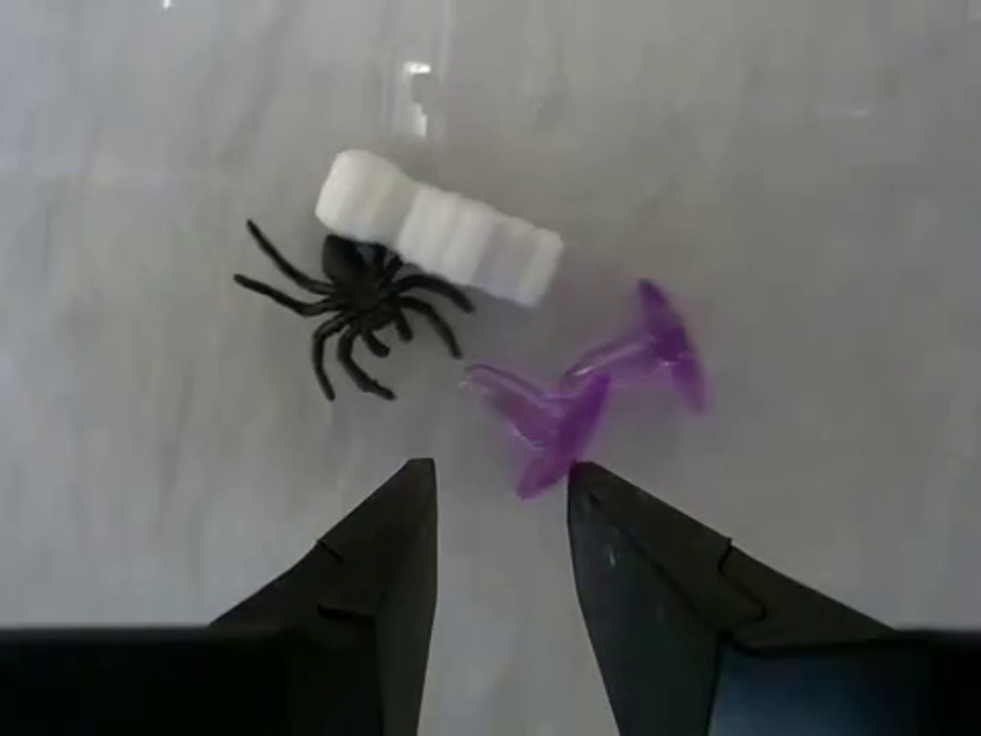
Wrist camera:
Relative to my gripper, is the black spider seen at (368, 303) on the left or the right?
Left, no doubt.
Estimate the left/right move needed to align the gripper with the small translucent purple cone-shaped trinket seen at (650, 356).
It's 0.025 meters to the right.
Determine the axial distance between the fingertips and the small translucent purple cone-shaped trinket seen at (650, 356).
Close to 0.012 meters.
